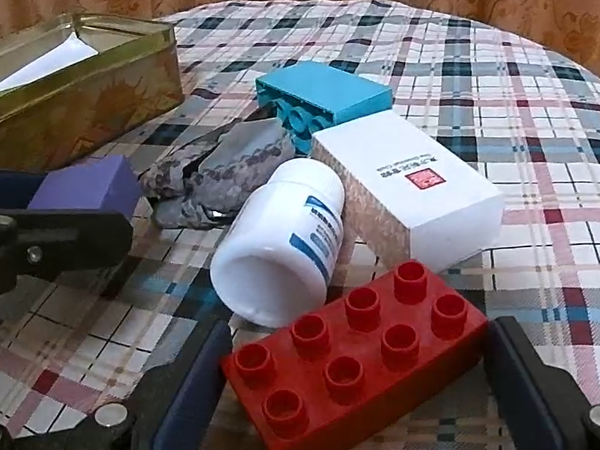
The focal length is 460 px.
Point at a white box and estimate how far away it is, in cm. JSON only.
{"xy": [418, 202], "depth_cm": 14.8}
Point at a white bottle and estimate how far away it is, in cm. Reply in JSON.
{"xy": [273, 266], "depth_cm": 12.3}
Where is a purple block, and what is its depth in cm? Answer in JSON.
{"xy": [90, 185], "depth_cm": 14.2}
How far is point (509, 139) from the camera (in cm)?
22.5
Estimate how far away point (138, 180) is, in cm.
16.1
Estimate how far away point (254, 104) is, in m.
0.274
